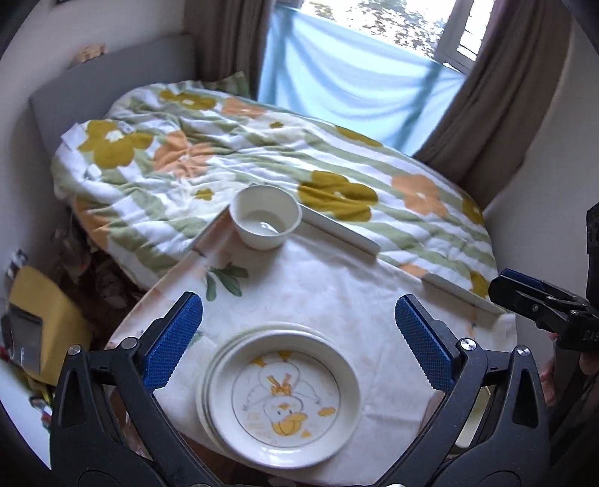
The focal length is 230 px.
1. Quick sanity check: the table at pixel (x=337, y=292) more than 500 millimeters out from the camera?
no
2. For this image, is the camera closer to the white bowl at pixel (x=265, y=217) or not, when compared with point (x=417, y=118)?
yes
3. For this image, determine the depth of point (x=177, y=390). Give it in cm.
20.0 centimeters
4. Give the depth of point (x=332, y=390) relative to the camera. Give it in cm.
23.1 centimeters
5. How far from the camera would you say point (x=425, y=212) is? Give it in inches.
32.9 inches
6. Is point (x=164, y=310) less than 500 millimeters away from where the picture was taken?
yes
